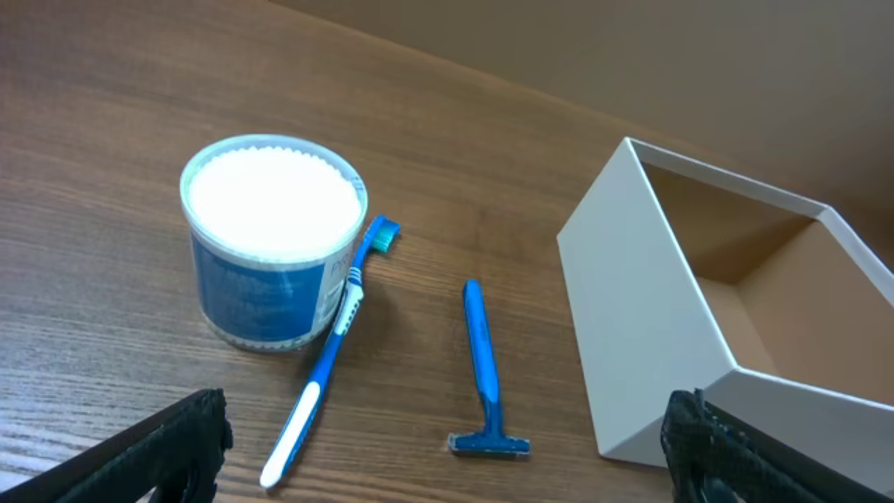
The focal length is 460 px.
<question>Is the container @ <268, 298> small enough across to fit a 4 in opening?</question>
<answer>yep</answer>
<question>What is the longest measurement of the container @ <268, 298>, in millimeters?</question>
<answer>107</answer>
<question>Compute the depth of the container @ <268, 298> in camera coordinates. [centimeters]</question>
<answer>20.0</answer>
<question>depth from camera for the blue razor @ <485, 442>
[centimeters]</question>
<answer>23.2</answer>
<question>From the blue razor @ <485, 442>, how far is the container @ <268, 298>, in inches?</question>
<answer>5.1</answer>
